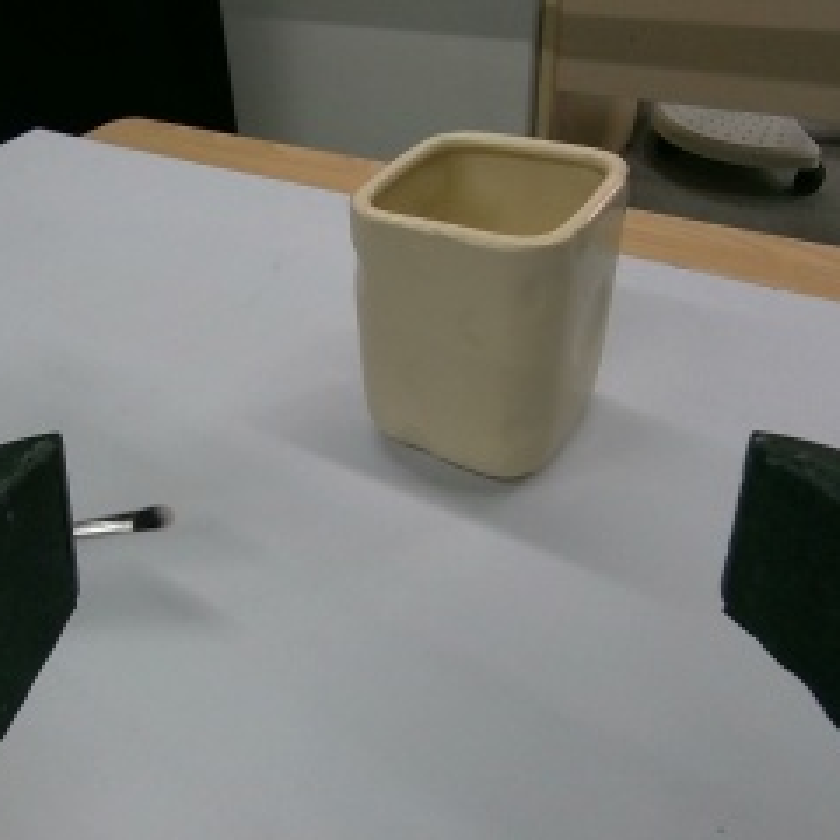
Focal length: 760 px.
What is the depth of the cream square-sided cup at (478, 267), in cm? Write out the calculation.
Actual size: about 12.7 cm
Opposite edges: (449, 459), (499, 133)
Size in pixels = sqrt((499 - 449)^2 + (459 - 133)^2) = 330 px
Distance = focal length * actual size / size in pixels = 760 * 12.7 / 330 = 29.2 cm
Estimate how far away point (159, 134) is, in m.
0.701
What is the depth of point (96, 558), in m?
0.294
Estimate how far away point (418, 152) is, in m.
0.289
